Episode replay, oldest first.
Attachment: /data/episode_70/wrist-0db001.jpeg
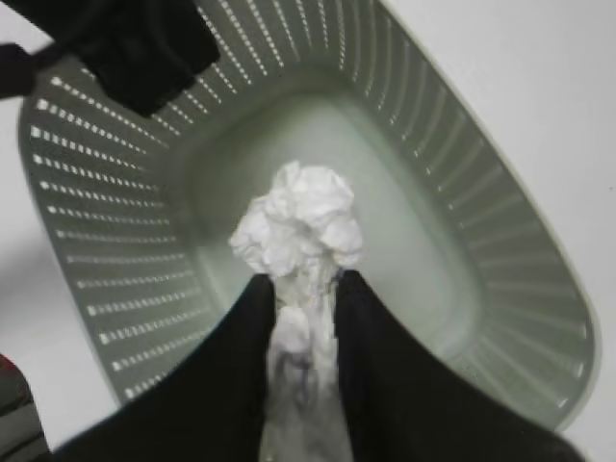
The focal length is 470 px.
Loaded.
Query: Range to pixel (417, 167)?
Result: around 28.1 centimetres
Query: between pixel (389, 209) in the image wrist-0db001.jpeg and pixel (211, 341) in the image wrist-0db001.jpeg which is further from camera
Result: pixel (389, 209) in the image wrist-0db001.jpeg
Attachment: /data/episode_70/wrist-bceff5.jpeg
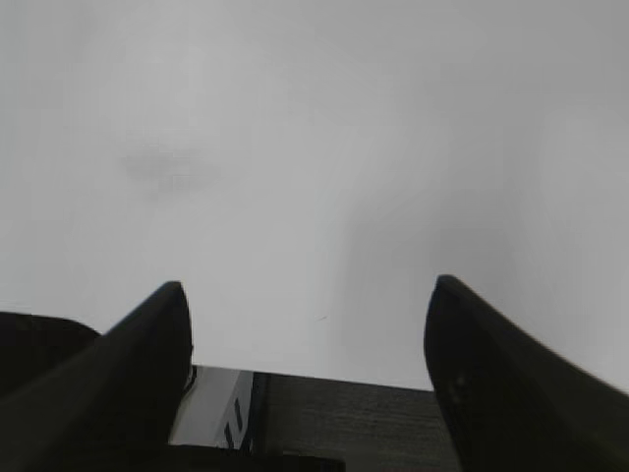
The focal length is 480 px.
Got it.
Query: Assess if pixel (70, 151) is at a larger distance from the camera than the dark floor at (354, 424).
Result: nope
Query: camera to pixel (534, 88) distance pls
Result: around 28.8 centimetres
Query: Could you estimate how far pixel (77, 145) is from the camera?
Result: around 30.5 centimetres
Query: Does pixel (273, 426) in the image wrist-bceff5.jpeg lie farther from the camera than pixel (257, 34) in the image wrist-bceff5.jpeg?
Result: yep
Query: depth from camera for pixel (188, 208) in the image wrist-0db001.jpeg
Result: around 31.3 centimetres
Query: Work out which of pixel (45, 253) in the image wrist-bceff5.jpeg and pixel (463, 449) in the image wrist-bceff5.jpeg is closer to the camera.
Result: pixel (463, 449) in the image wrist-bceff5.jpeg
